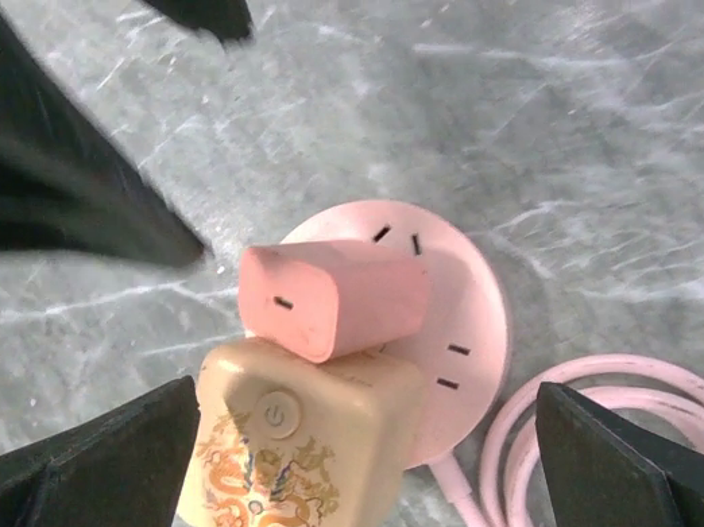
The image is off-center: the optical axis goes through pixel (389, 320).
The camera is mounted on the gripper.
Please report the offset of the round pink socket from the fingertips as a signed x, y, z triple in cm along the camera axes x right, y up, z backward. (3.1, 1.0, -5.8)
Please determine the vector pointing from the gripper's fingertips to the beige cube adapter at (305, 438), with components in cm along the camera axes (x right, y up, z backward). (-1.7, -1.3, -0.8)
